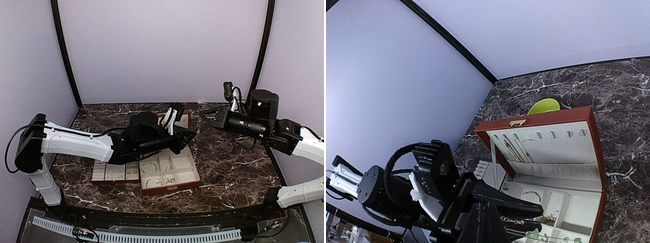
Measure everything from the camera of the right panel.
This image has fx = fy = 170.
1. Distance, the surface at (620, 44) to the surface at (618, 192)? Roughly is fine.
17in
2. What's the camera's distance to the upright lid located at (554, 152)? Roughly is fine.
11in
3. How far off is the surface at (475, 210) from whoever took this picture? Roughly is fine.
3in
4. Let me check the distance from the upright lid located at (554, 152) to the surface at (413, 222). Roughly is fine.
10in
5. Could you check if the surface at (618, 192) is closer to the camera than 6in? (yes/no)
No
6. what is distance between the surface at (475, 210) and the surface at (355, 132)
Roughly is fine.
29in
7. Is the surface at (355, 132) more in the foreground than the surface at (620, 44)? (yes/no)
No
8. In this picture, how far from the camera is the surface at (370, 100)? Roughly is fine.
25in
